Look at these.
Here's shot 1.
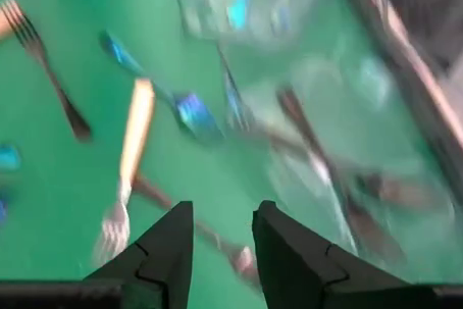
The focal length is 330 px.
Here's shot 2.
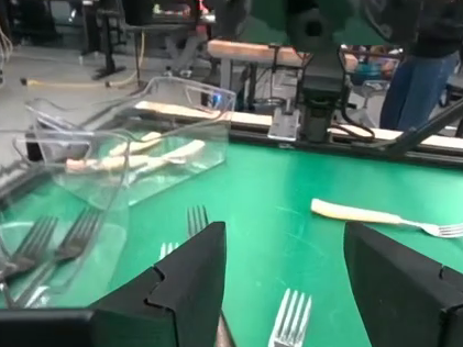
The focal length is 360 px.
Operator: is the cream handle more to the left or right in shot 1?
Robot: Left.
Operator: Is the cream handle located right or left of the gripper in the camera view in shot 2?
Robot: Right.
